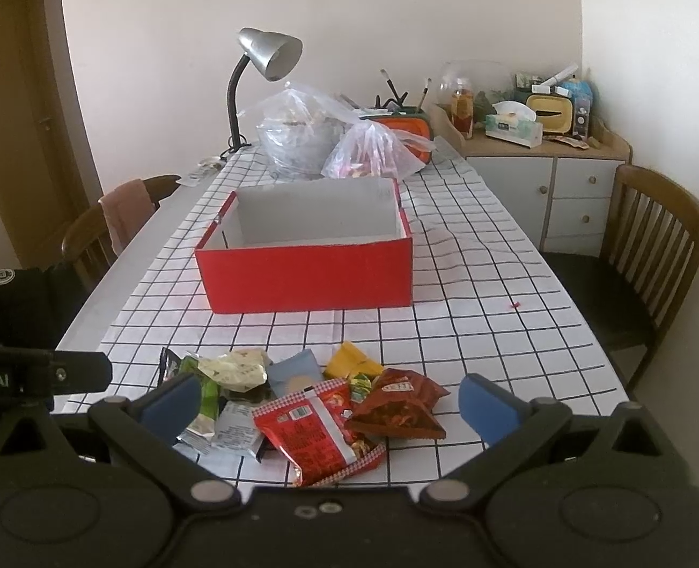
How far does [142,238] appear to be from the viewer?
776 millimetres

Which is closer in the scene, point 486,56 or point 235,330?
point 235,330

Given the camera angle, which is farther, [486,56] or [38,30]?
[38,30]

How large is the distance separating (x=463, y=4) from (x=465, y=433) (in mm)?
1270

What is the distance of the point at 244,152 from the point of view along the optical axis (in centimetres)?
110.6

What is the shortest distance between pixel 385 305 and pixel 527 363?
0.200m

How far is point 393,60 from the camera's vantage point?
44.78 inches

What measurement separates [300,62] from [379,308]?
0.970 meters

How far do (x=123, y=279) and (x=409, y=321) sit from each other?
19.93 inches

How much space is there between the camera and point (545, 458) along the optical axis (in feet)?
0.228

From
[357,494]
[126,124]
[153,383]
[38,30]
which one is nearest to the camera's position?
[357,494]

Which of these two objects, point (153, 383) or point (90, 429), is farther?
point (153, 383)

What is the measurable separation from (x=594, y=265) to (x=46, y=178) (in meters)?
3.030

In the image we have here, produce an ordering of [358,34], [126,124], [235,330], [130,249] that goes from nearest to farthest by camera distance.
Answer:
[235,330]
[130,249]
[358,34]
[126,124]

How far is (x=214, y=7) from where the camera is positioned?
998mm

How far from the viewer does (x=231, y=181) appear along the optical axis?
3.202 feet

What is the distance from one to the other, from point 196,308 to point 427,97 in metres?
1.027

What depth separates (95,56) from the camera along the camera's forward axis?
1.023 m

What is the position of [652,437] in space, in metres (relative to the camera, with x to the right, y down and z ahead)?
(0.065, 0.033, 0.063)

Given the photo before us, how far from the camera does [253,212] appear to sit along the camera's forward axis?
0.669 metres

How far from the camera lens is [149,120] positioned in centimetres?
118.7

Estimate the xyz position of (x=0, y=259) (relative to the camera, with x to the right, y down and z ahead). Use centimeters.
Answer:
(-195.6, -13.7, 161.2)

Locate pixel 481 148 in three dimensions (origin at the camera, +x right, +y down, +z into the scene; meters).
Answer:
(0.367, -0.372, 1.021)
